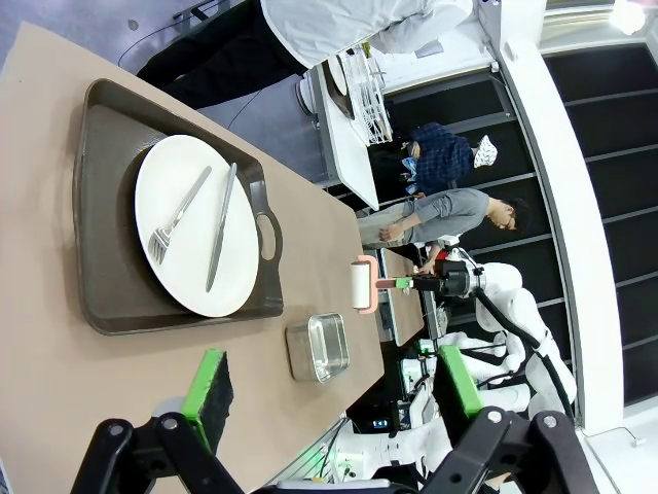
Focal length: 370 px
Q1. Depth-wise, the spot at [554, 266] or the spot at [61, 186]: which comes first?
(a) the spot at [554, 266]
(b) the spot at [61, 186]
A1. b

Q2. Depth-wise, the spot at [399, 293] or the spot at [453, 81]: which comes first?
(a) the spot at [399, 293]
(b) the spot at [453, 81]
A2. a

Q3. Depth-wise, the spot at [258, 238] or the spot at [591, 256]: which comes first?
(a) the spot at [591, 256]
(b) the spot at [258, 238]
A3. b

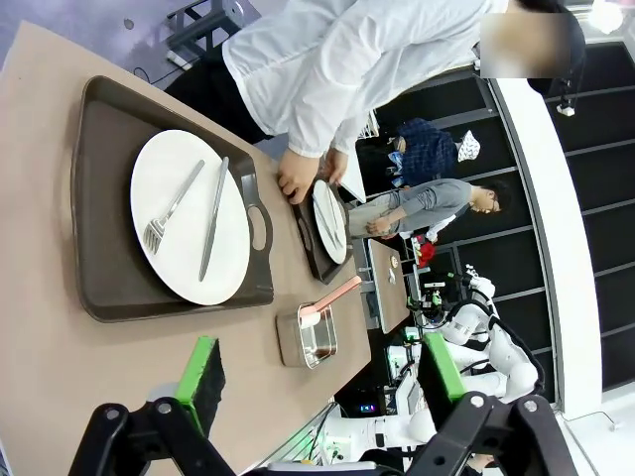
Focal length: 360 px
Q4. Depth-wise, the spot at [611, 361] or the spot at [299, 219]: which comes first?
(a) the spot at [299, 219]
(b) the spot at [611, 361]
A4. a

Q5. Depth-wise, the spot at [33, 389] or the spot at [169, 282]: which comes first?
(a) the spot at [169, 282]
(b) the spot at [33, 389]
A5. b

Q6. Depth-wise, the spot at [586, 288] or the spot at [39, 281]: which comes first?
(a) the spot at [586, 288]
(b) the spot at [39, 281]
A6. b

